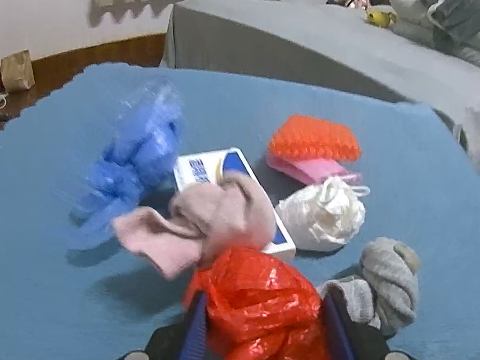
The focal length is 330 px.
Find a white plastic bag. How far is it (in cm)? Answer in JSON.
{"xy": [324, 211], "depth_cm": 19.6}
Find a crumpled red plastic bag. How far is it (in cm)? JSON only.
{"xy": [265, 324], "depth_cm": 11.3}
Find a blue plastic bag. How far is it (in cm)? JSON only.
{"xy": [136, 169], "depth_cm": 19.8}
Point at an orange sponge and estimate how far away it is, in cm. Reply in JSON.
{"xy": [313, 139], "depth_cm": 23.8}
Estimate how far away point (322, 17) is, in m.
1.457
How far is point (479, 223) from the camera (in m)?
0.267
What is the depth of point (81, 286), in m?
0.174
